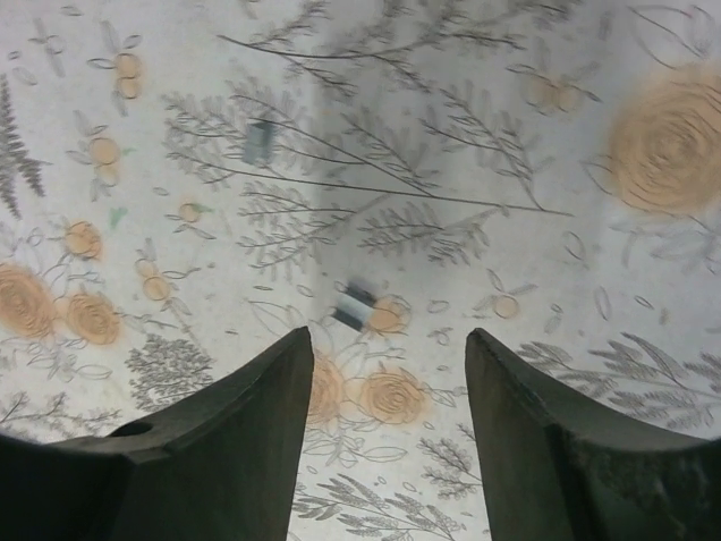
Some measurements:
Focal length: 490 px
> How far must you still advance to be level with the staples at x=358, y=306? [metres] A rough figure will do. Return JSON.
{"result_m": 0.04}
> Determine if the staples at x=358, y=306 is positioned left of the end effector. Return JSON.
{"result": true}
